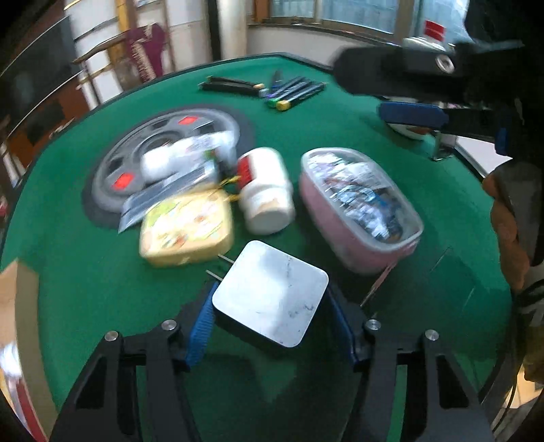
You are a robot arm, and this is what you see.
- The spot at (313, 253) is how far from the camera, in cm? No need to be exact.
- 14 centimeters
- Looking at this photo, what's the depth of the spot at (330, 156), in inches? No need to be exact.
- 6 inches
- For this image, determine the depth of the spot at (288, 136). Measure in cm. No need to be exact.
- 22 centimeters
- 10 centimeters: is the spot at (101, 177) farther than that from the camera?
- yes
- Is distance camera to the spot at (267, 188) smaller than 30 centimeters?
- yes
